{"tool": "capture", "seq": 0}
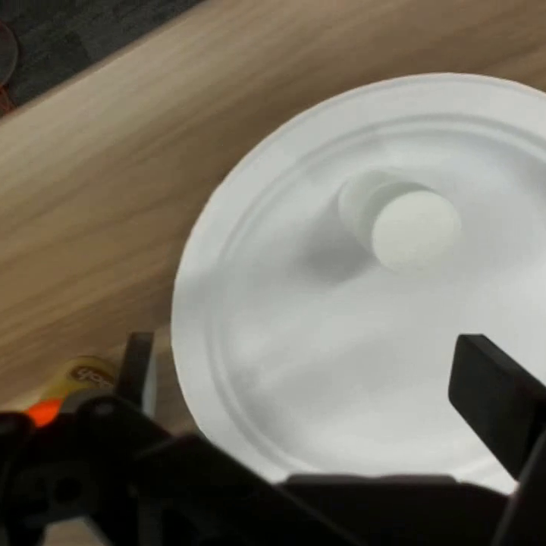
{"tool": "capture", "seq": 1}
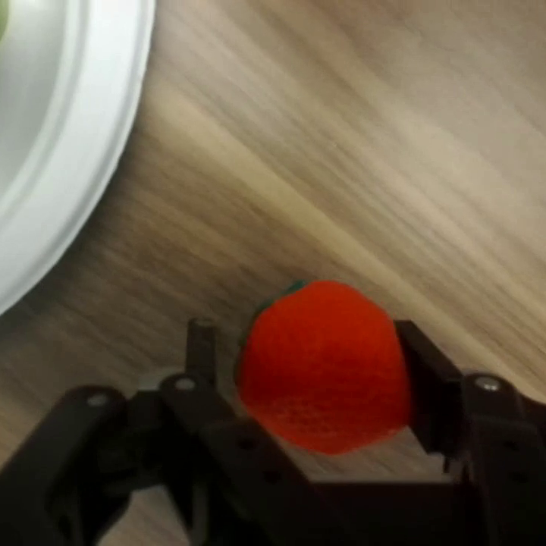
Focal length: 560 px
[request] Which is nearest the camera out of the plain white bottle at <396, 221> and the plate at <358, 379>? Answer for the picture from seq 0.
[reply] the plain white bottle
